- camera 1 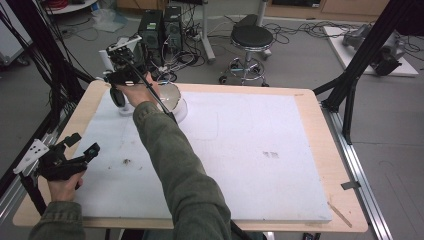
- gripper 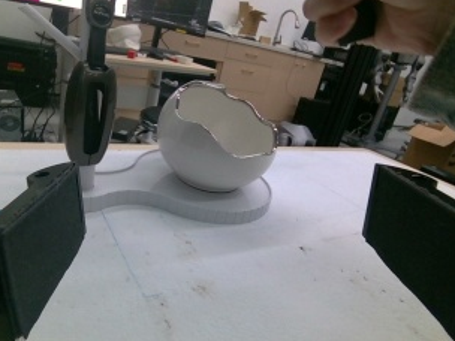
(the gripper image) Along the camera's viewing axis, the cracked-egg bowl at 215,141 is thirty-one centimetres out.
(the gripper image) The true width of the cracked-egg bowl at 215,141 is thirteen centimetres.
